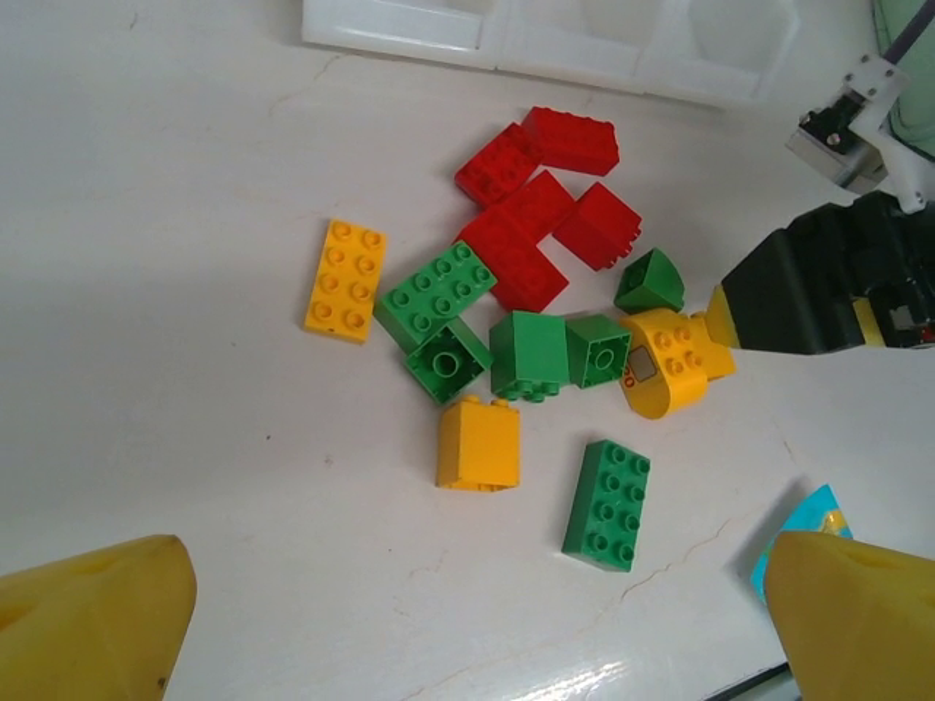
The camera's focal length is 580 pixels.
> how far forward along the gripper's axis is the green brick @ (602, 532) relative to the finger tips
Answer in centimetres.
~16.0 centimetres
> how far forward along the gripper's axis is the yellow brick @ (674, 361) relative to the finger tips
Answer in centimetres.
~22.0 centimetres
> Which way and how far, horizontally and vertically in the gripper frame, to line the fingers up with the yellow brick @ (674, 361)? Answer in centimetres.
11.3 centimetres right / 7.4 centimetres down
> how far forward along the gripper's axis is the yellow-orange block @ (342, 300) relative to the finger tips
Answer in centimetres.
~20.6 centimetres
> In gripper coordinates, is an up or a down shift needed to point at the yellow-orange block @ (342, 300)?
down
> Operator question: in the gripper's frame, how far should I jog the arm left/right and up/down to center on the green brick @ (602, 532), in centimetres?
6.8 centimetres right / 14.4 centimetres down
